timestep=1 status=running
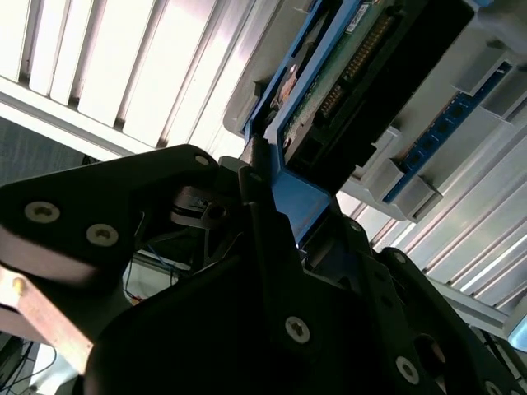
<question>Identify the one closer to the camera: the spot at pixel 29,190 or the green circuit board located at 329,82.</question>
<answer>the spot at pixel 29,190</answer>
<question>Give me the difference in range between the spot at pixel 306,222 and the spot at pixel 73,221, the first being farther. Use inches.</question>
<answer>2.6 inches</answer>
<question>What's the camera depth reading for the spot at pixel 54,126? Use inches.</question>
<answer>11.2 inches</answer>
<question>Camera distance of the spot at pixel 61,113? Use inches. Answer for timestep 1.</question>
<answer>11.0 inches</answer>
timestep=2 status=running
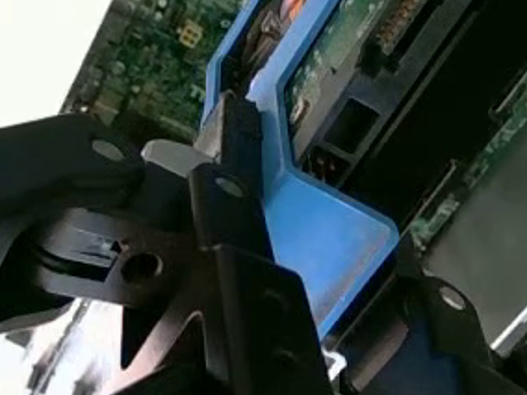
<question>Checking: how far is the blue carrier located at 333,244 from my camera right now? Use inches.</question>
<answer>5.2 inches</answer>
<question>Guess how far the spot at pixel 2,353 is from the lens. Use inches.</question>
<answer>21.6 inches</answer>
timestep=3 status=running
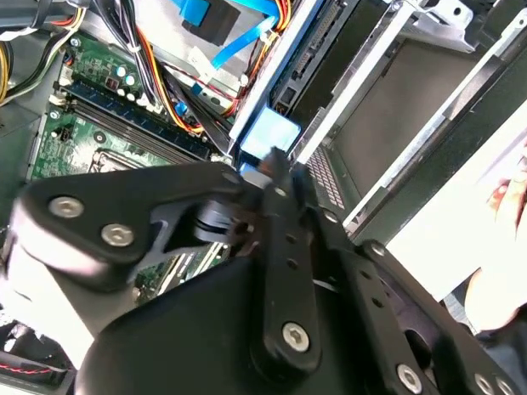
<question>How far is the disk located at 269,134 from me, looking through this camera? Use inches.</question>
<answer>6.9 inches</answer>
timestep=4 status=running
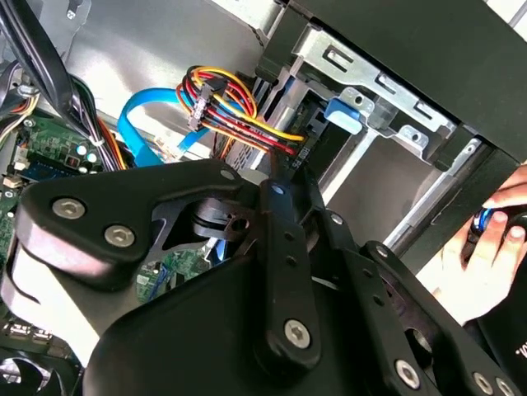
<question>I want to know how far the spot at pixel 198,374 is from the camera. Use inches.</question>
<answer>2.3 inches</answer>
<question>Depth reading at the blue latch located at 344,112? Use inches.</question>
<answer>5.5 inches</answer>
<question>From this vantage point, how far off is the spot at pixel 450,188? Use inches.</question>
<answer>6.2 inches</answer>
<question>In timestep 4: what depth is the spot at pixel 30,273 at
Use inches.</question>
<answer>2.9 inches</answer>
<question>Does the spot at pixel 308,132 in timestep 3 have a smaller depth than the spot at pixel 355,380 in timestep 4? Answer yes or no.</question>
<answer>no</answer>
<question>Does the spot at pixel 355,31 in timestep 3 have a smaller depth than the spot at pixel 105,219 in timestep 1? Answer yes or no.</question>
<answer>no</answer>
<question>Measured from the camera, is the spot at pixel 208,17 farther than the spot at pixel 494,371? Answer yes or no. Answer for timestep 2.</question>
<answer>yes</answer>
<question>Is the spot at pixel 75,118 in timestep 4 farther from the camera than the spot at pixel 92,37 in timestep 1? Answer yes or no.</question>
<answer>no</answer>
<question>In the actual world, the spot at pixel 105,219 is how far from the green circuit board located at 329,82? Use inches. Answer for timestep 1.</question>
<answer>3.6 inches</answer>
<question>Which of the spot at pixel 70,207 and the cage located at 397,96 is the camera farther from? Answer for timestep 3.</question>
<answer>the cage located at 397,96</answer>
